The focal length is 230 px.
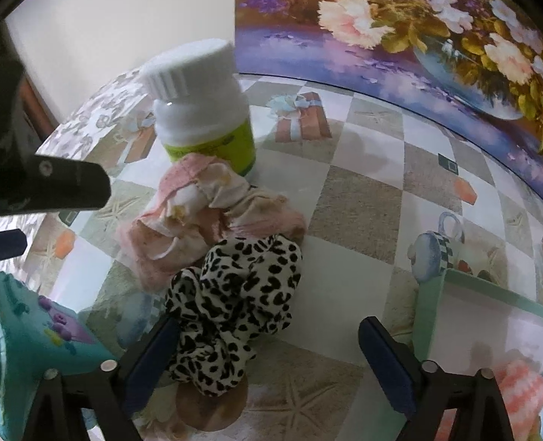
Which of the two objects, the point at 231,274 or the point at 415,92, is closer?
the point at 231,274

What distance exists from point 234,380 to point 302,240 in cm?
9.0

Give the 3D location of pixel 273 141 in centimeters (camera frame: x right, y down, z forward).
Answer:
(0.2, -6.9, 19.6)

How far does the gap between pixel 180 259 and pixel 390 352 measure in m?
0.109

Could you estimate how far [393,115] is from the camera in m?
0.219

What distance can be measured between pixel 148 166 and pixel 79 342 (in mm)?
159

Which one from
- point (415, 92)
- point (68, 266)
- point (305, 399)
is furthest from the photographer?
point (415, 92)

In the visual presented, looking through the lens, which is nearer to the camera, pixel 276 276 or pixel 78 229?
pixel 276 276

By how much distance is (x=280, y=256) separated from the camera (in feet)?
0.336

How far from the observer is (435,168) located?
0.175 metres

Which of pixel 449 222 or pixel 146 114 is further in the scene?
pixel 146 114

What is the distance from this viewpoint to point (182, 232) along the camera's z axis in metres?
0.115

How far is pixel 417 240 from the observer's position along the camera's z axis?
140 mm

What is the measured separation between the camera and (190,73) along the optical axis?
3.37 inches

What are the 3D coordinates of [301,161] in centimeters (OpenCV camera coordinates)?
(2.4, -4.8, 18.1)

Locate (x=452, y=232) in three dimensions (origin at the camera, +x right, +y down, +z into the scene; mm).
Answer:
(140, 4, 141)

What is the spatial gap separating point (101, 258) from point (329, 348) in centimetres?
17.4

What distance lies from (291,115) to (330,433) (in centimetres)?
25.6

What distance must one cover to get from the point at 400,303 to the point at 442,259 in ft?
0.166

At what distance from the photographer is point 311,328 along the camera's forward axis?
0.382 feet

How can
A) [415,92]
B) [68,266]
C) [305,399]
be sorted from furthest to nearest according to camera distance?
1. [415,92]
2. [68,266]
3. [305,399]

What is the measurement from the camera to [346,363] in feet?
0.344

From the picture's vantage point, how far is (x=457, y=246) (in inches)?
5.32
